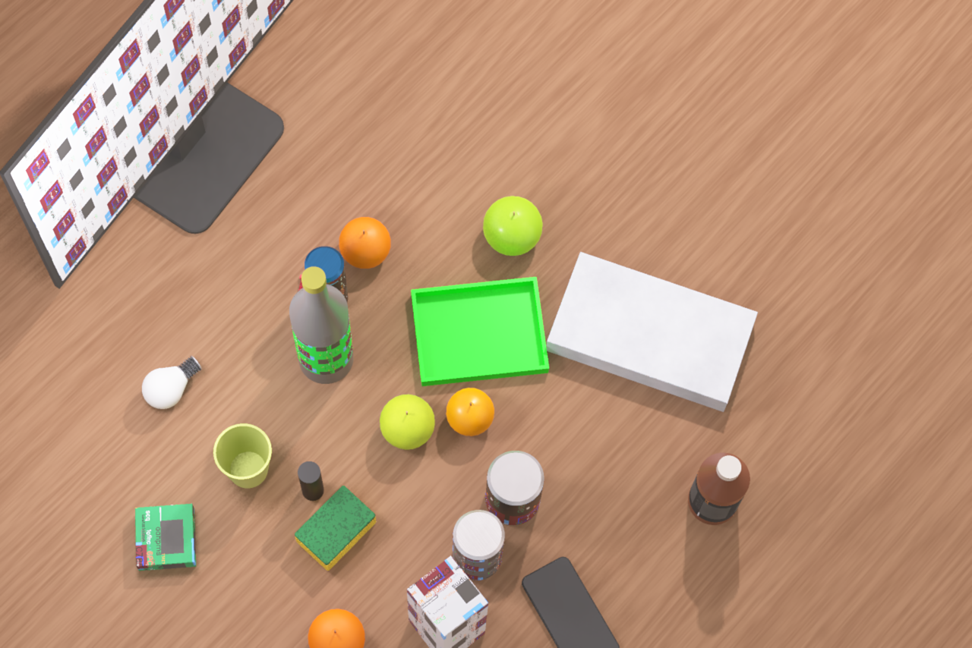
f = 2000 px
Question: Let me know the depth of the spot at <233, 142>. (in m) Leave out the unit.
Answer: 2.86

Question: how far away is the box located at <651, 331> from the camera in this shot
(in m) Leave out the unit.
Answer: 2.75

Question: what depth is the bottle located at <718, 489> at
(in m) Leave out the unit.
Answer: 2.58

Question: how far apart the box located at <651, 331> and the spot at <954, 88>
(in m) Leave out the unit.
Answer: 0.61

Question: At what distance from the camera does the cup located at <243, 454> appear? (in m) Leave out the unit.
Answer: 2.71

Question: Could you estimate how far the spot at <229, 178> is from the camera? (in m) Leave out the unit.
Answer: 2.84

